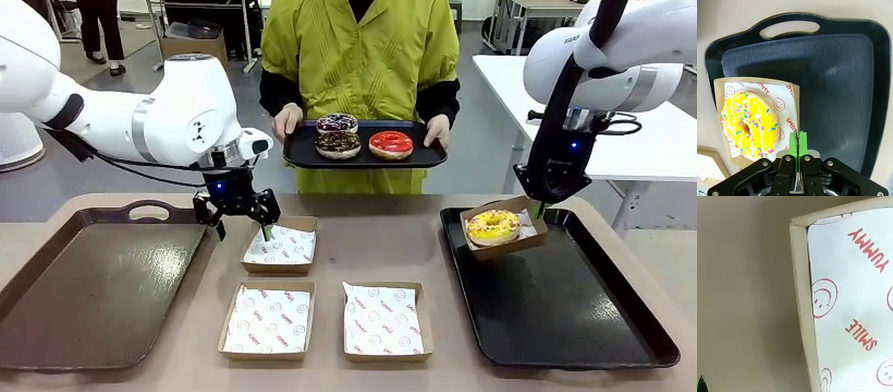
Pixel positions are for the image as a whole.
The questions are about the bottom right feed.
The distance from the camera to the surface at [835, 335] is 175 mm.
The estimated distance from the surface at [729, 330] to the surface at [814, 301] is 43 mm.
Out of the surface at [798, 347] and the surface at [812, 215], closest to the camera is the surface at [812, 215].
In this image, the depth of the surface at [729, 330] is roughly 170 mm.
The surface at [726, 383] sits 181 mm from the camera.
